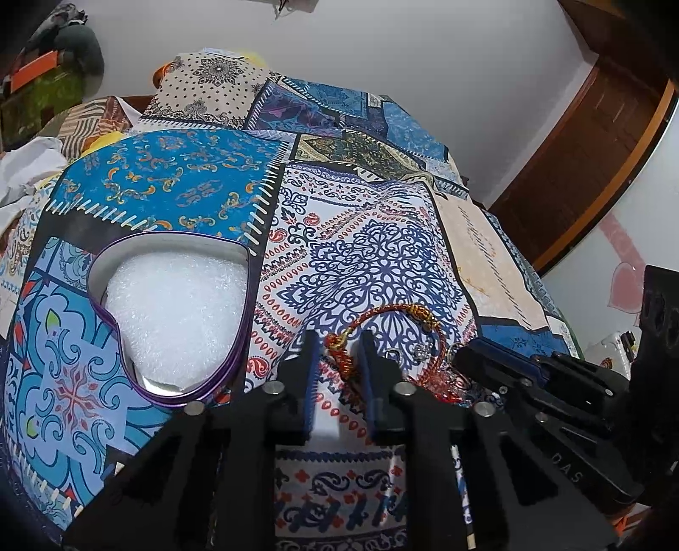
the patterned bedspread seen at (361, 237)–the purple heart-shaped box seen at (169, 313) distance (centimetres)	15.1
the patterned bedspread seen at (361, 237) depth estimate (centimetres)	20.9
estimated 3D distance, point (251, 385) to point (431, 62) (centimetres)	163.5
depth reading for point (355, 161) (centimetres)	36.2
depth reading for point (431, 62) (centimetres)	103.7
